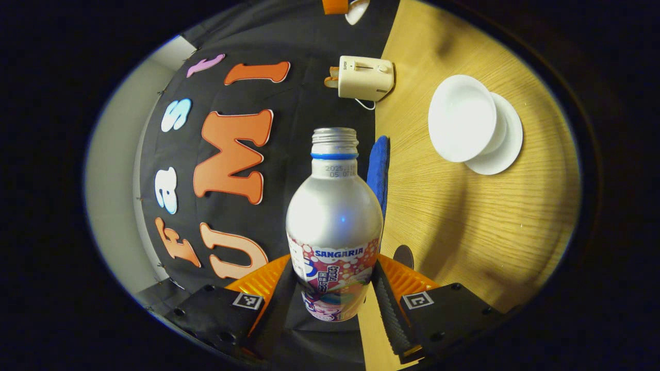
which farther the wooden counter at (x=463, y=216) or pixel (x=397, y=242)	pixel (x=397, y=242)
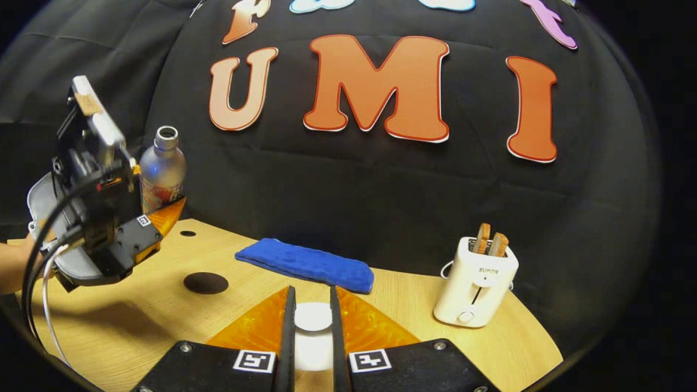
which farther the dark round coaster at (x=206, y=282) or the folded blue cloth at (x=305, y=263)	the folded blue cloth
